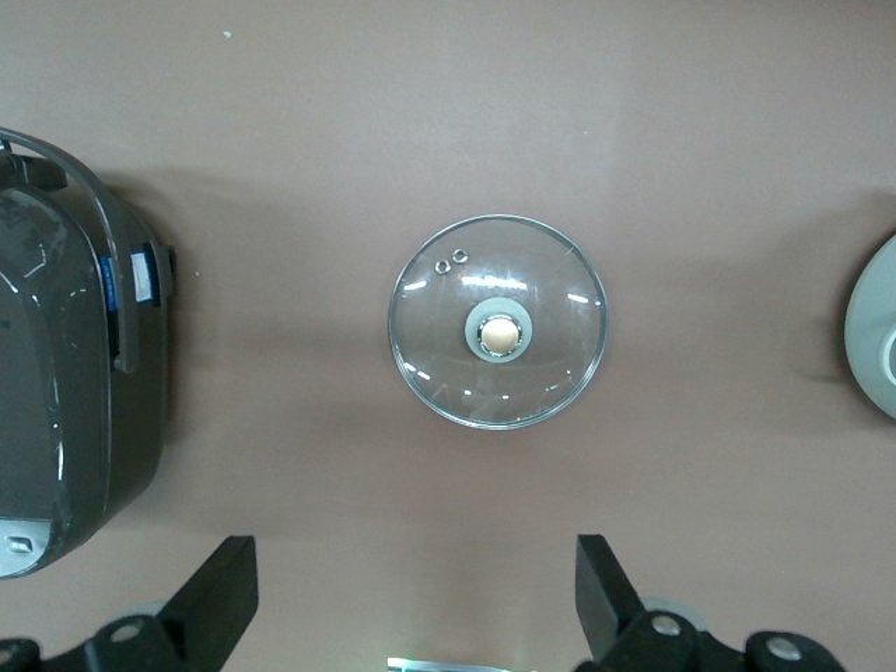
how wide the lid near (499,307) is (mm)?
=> Roughly 236 mm.
